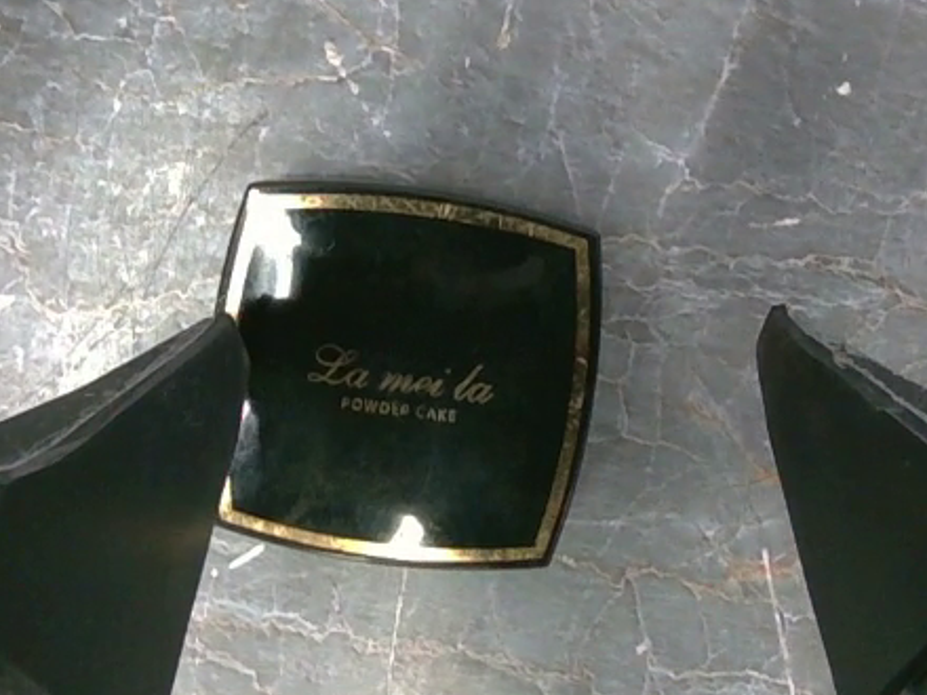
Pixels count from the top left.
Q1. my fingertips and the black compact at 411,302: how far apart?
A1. About 17 mm straight-line.

